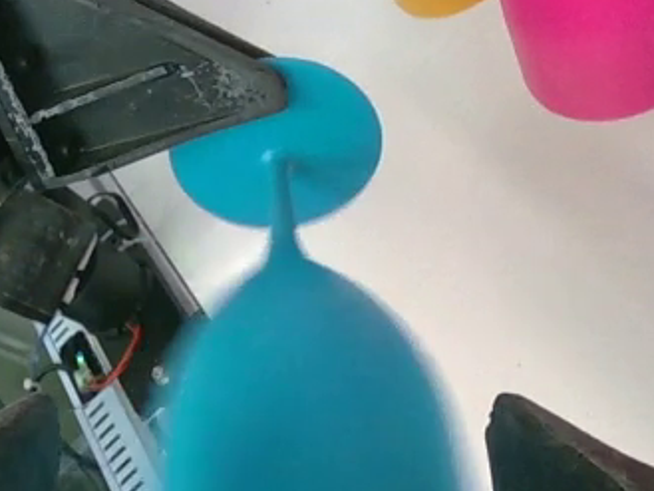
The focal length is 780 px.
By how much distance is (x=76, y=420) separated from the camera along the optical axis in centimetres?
57.7

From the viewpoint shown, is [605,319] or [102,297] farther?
[102,297]

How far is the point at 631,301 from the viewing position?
0.421 m

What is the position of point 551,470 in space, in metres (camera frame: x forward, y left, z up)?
(0.116, -0.034, -0.034)

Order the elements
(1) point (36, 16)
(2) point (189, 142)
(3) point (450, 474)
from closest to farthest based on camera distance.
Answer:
(3) point (450, 474)
(1) point (36, 16)
(2) point (189, 142)

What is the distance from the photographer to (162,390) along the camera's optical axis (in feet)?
1.782

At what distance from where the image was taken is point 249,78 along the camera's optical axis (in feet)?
0.810

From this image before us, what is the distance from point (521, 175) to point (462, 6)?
4.42 inches

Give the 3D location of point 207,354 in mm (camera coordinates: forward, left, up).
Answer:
(173, 27, -25)

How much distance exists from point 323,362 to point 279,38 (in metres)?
0.515

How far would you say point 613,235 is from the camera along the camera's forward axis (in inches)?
17.39

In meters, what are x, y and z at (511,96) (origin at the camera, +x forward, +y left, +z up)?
(0.512, -0.117, 0.094)

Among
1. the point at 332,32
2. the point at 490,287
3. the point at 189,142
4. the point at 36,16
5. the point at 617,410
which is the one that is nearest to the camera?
the point at 36,16

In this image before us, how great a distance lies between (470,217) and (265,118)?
0.834 feet

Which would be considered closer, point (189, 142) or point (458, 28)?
point (189, 142)

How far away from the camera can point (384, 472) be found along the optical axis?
0.480 ft

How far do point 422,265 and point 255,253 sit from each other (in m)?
0.130

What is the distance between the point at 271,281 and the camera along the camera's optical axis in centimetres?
19.3

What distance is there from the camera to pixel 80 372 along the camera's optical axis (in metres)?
0.591

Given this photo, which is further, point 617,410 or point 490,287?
point 490,287

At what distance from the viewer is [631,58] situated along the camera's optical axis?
315 mm

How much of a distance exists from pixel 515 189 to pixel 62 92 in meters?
0.309

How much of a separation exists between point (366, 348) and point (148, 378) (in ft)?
1.365
